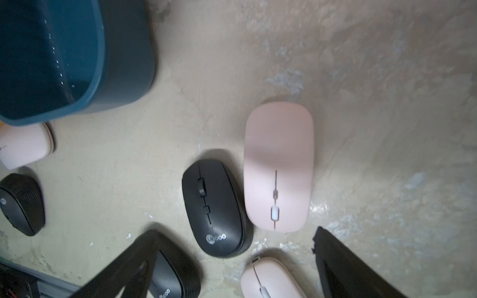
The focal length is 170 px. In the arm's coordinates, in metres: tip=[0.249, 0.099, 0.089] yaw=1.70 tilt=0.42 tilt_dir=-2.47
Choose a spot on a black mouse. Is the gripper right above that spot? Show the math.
Black mouse: pixel (221, 225)
Where the gripper would land: (251, 199)
Gap right in the picture ≈ -0.027 m
Gap up in the picture ≈ -0.024 m
Picture right, in the arm's axes = (cos(yaw), sin(yaw)) = (cos(1.70), sin(1.70)) = (-0.129, 0.992)
Picture up, in the arm's axes = (-sin(yaw), cos(yaw)) = (-0.992, -0.129)
Move = gap right * picture right + gap up * picture up = -0.027 * (-0.129, 0.992) + (-0.024) * (-0.992, -0.129) = (0.027, -0.024) m
Goal = tip + move = (0.249, 0.099) + (0.027, -0.024) = (0.276, 0.075) m
Distance to move = sqrt(0.027^2 + (-0.024)^2) = 0.036 m
Lined up (within 0.02 m)? 0.036 >= 0.02, so no
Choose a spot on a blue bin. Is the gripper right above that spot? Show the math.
Blue bin: pixel (77, 55)
Where the gripper would land: (251, 199)
Gap right in the picture ≈ -0.214 m
Gap up in the picture ≈ 0.142 m
Picture right, in the arm's axes = (cos(yaw), sin(yaw)) = (cos(1.70), sin(1.70)) = (-0.129, 0.992)
Picture up, in the arm's axes = (-sin(yaw), cos(yaw)) = (-0.992, -0.129)
Move = gap right * picture right + gap up * picture up = -0.214 * (-0.129, 0.992) + 0.142 * (-0.992, -0.129) = (-0.113, -0.231) m
Goal = tip + move = (0.249, 0.099) + (-0.113, -0.231) = (0.136, -0.132) m
Distance to move = sqrt((-0.113)^2 + (-0.231)^2) = 0.257 m
Lined up (within 0.02 m)? 0.257 >= 0.02, so no
